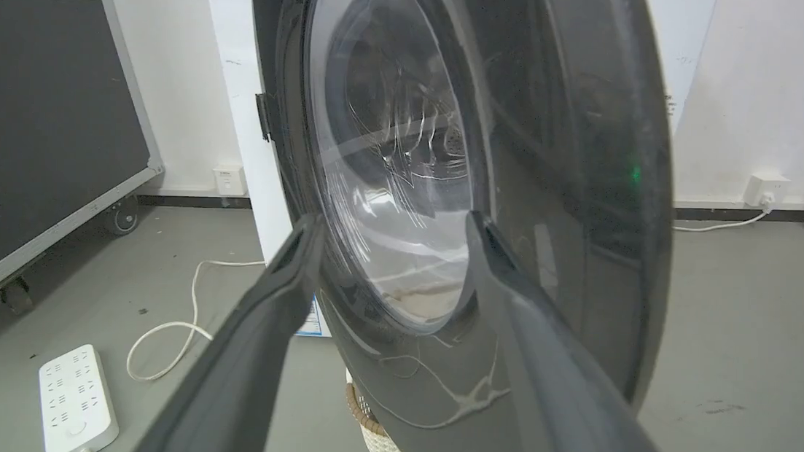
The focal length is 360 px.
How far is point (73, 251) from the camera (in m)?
1.037
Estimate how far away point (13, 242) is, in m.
0.727
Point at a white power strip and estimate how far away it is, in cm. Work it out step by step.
Location: (81, 425)
Edge pixels: (42, 417), (108, 399)
Size in pixels = √((108 − 42)² + (417 − 399)²) = 68 px
True size ≈ 10.7 cm
Depth = focal length × true size / size in pixels = 360 × 10.7 / 68 = 56.6 cm
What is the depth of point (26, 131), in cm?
75.0
